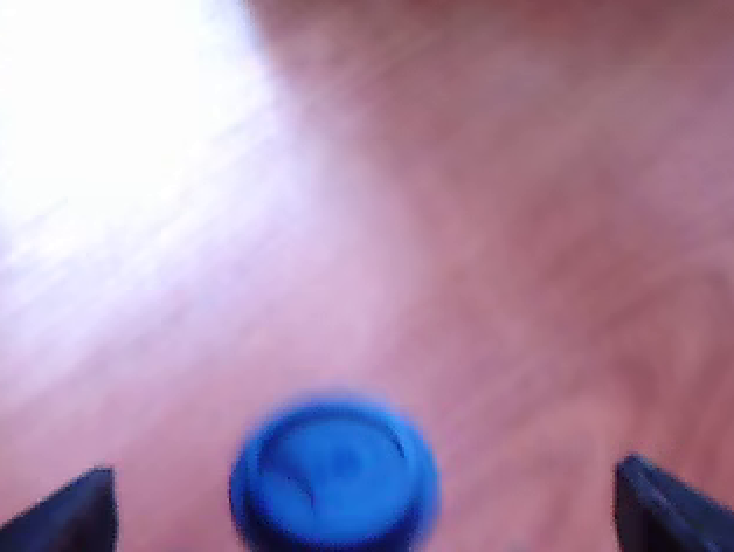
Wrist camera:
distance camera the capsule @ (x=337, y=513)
about 18 cm
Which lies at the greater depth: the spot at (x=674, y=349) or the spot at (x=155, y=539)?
the spot at (x=674, y=349)
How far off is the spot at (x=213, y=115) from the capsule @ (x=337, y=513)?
about 17 cm
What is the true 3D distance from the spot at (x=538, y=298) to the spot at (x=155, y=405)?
about 10 cm
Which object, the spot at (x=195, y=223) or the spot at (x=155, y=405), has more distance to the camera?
the spot at (x=195, y=223)
